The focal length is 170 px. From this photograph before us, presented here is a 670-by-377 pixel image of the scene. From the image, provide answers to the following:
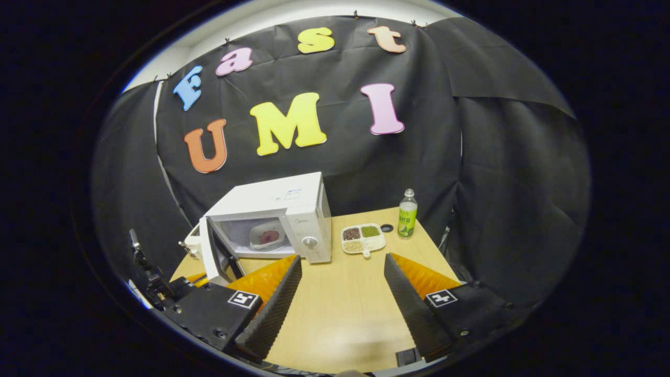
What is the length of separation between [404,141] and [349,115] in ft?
1.031

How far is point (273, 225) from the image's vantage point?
0.670m

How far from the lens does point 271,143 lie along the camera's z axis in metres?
0.794

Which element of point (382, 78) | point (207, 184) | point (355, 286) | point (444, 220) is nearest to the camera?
point (355, 286)

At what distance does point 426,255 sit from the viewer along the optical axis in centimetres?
46.9

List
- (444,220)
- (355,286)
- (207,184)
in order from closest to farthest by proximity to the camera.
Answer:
(355,286), (207,184), (444,220)

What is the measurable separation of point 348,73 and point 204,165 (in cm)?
98.3

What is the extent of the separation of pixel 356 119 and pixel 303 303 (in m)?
0.871

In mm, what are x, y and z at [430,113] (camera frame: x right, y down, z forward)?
(495, -480, 703)

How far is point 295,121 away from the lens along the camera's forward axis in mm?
751

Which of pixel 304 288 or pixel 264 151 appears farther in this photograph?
pixel 264 151

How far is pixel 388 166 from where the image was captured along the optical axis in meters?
0.832

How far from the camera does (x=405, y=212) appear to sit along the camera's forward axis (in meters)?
0.509

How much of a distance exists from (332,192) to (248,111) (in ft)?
2.283

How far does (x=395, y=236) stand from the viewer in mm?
595

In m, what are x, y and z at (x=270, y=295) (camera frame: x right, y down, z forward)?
(-0.040, 0.069, 0.076)

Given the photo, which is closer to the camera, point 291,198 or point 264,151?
point 291,198

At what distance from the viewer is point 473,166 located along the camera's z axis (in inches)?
27.47

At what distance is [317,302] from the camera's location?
376 mm

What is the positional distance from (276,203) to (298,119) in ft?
1.739

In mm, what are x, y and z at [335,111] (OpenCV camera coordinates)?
(-9, -453, 730)

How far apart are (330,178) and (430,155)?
22.36 inches

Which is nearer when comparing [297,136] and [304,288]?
[304,288]
